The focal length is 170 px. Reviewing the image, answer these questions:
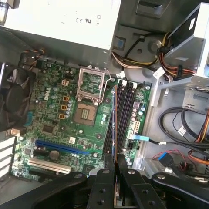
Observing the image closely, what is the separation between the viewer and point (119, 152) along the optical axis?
0.346m

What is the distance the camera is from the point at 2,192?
0.301 metres

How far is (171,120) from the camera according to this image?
361 millimetres

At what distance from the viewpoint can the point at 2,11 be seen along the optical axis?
7.94 inches

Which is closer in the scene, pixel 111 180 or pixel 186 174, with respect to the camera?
pixel 111 180

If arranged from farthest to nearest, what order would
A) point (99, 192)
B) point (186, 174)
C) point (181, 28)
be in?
point (186, 174) > point (181, 28) > point (99, 192)

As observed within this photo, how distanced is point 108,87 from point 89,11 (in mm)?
164

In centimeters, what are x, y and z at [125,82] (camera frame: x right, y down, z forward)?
(4.0, -4.2, 33.0)

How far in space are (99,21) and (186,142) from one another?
0.271 metres

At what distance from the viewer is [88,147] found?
1.149ft

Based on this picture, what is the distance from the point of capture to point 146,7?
205 mm

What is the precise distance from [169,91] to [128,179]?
11.40 inches

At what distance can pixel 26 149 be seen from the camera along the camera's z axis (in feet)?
1.146

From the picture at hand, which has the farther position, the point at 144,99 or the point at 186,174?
the point at 144,99

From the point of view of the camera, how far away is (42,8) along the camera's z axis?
7.98 inches

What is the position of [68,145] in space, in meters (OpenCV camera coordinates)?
(-0.074, 0.084, 0.350)

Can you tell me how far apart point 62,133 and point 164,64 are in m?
0.237

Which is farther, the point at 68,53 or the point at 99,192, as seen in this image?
the point at 68,53

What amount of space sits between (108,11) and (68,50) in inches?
3.23

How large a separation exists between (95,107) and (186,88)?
171 millimetres

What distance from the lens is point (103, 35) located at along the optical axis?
20.4cm

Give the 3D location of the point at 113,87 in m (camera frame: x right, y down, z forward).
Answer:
(0.019, -0.035, 0.343)

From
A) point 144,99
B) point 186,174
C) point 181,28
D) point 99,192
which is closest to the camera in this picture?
point 99,192
